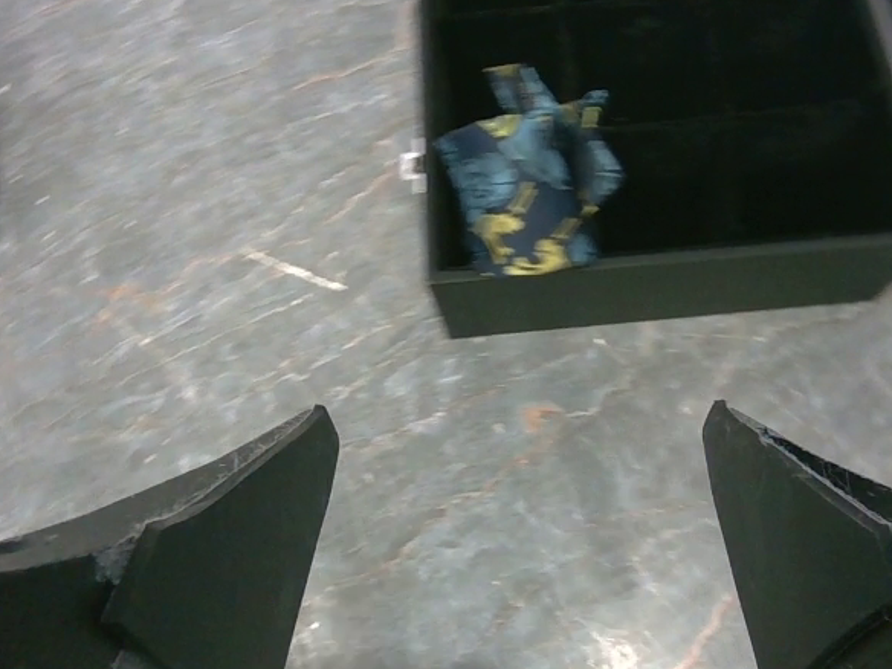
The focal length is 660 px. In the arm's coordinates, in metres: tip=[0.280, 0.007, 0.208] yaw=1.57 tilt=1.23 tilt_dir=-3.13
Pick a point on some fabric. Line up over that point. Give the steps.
Fabric: pixel (535, 171)
Spot straight below the gripper: (541, 514)
Gap right in the picture ≈ 0.001 m
Gap up in the picture ≈ 0.128 m
Picture right, in the arm's axes = (cos(yaw), sin(yaw)) = (cos(1.57), sin(1.57)) = (0.001, 1.000)
Picture up, in the arm's axes = (-sin(yaw), cos(yaw)) = (-1.000, 0.001)
Move = gap right * picture right + gap up * picture up = 0.001 * (0.001, 1.000) + 0.128 * (-1.000, 0.001) = (-0.128, 0.001) m
Target = tip + move = (0.280, 0.007) + (-0.128, 0.001) = (0.152, 0.008) m
Length of the move = sqrt((-0.128)^2 + 0.001^2) = 0.128 m
Lined up already (within 0.02 m)? 0.128 >= 0.02, so no
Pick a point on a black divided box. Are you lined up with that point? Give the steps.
Black divided box: pixel (769, 213)
Spot straight below the gripper: (541, 514)
Gap right in the picture ≈ 0.130 m
Gap up in the picture ≈ 0.163 m
Picture right, in the arm's axes = (cos(yaw), sin(yaw)) = (cos(1.57), sin(1.57)) = (0.001, 1.000)
Picture up, in the arm's axes = (-sin(yaw), cos(yaw)) = (-1.000, 0.001)
Move = gap right * picture right + gap up * picture up = 0.130 * (0.001, 1.000) + 0.163 * (-1.000, 0.001) = (-0.163, 0.130) m
Target = tip + move = (0.280, 0.007) + (-0.163, 0.130) = (0.117, 0.137) m
Length of the move = sqrt((-0.163)^2 + 0.130^2) = 0.208 m
Lined up (within 0.02 m)? 0.208 >= 0.02, so no
